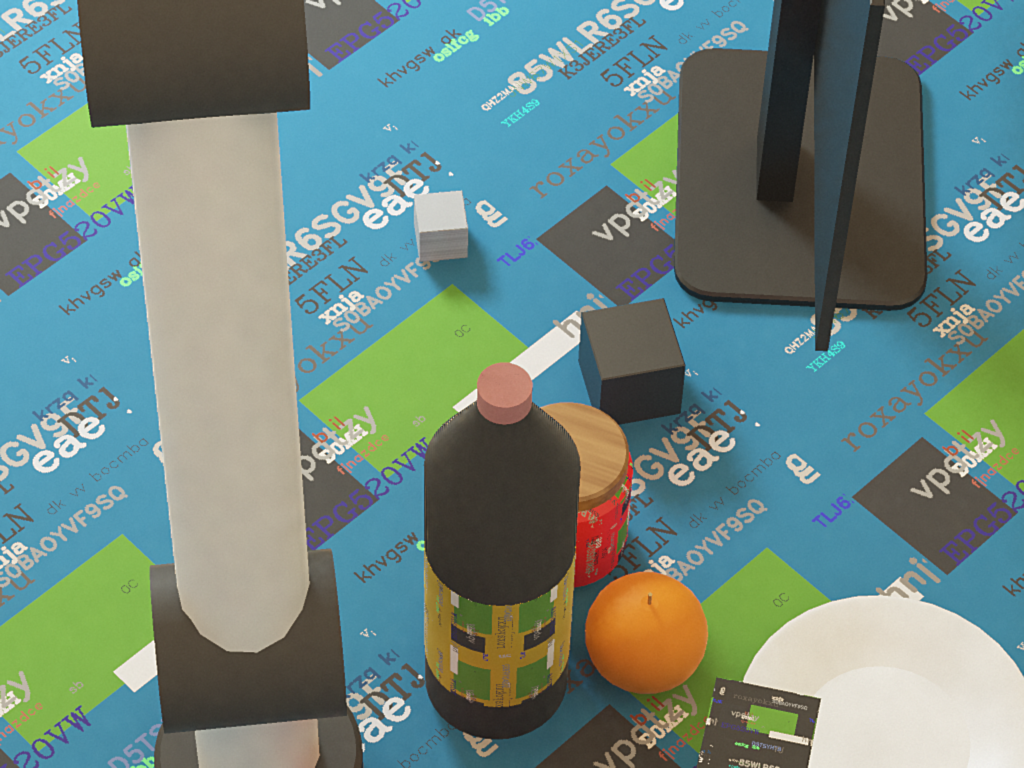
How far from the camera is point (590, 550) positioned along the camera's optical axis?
2.029 meters

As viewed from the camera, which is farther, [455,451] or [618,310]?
[618,310]

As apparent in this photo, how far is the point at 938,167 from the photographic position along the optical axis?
2.270 meters

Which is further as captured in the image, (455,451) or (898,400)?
(898,400)

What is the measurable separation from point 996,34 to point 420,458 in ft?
1.801

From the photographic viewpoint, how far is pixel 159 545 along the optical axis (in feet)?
6.821

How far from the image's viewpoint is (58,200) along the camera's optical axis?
2.239m

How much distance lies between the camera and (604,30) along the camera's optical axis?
2.338 meters

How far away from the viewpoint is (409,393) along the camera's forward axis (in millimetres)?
2151

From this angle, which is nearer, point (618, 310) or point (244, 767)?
point (244, 767)

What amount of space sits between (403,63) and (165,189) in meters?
0.759

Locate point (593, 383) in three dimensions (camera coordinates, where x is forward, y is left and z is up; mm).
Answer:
(2124, -53, 0)

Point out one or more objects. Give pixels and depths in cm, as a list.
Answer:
- block [632,361]: 210.1 cm
- monitor [771,168]: 221.0 cm

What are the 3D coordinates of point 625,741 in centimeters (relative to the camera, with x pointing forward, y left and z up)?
(200.3, -6.9, -21.8)

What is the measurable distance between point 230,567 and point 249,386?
0.133 meters

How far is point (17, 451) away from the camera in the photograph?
6.951 feet

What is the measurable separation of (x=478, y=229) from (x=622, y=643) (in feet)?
1.236

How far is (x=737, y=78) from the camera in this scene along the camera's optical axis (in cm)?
230.1
